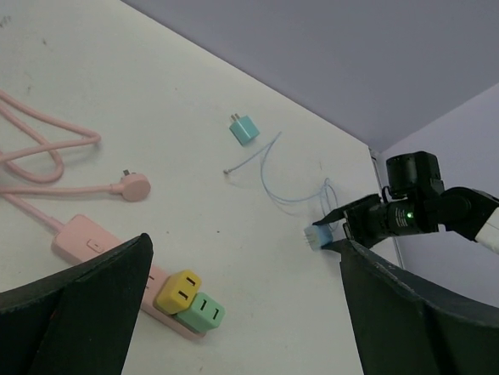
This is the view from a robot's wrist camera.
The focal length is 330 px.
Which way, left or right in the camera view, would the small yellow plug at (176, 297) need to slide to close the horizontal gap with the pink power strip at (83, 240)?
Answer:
left
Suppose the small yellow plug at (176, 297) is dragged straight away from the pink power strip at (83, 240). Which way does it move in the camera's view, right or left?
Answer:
right
